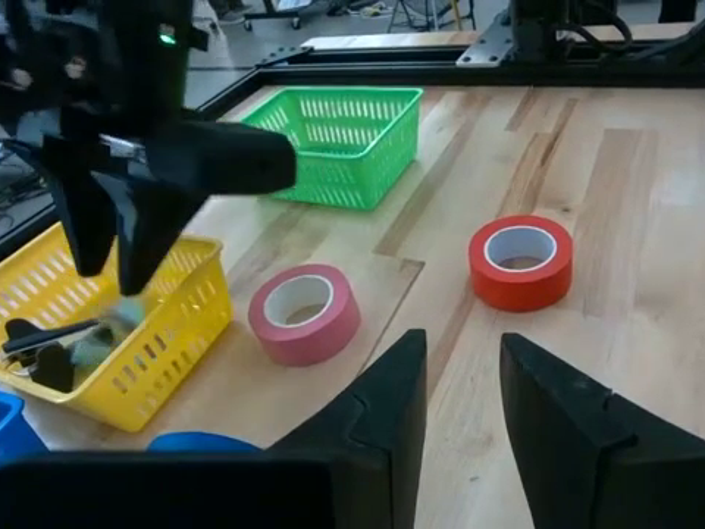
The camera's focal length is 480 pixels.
**What is the depth gap between the gripper fingertips and the red tape roll at <519, 237>, along the approach direction only?**
7.4 inches.

**Is the tool tip left of the pink tape roll at <313, 285>?**
no

**Which way, and how far, should the hand shift sideways to be centered on the red tape roll at <519, 237>?**
2.0 inches to the right to line up with the red tape roll at <519, 237>.

